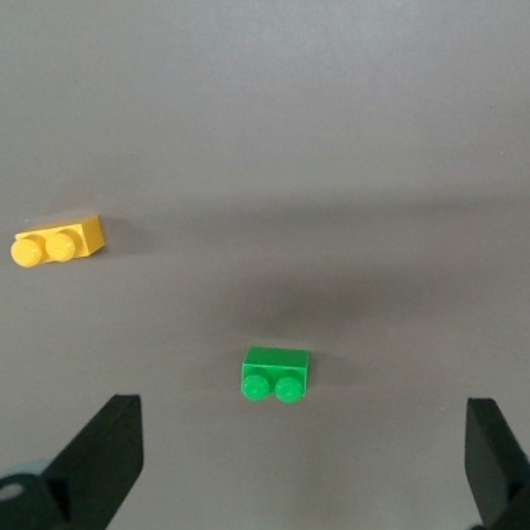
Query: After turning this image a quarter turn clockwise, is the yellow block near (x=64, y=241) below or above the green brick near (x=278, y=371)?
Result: above
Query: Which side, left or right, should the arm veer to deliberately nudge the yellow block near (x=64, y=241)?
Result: left
